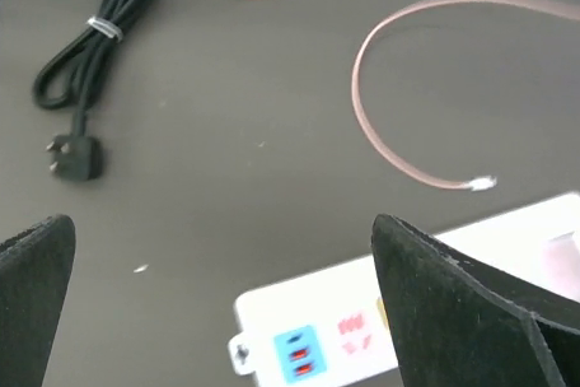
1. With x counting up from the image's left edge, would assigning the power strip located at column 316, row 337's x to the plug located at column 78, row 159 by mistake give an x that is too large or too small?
Too large
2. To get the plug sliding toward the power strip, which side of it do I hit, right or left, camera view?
Left
